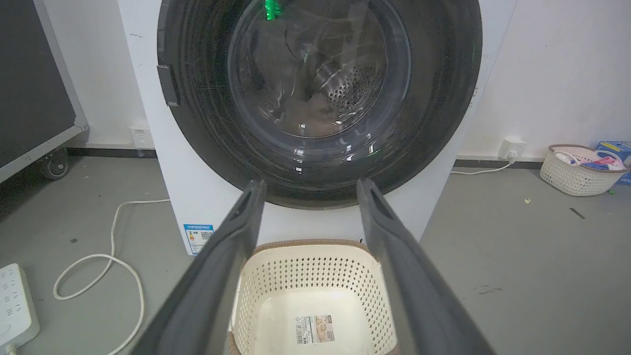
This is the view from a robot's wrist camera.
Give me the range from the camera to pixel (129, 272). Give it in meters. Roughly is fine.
I'd estimate 0.61 m.
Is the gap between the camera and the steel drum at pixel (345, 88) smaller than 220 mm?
no
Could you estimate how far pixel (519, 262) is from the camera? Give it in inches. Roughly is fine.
Maybe 28 in.
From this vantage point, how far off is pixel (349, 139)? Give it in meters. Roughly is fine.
0.50 m.
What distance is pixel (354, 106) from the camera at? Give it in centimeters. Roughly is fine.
I'd say 47 cm.
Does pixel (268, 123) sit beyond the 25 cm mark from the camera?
yes
